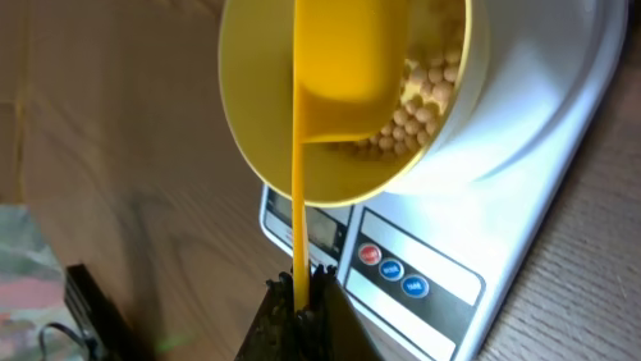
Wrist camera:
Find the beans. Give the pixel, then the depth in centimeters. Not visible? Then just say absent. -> (431, 88), 16.4 cm
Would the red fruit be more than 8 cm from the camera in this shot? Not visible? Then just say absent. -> absent
